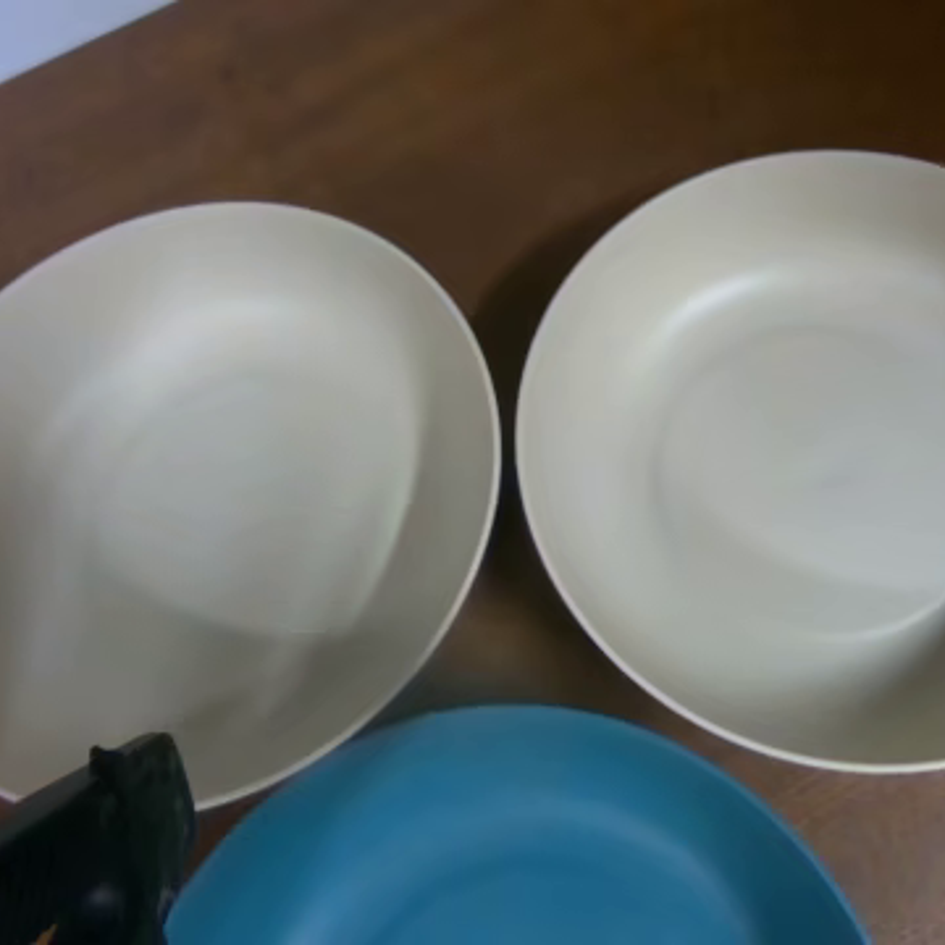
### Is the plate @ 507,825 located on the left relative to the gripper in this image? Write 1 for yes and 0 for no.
1

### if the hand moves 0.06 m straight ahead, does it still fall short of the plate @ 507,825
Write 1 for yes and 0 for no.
1

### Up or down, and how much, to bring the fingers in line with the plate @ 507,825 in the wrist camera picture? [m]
0.13 m down

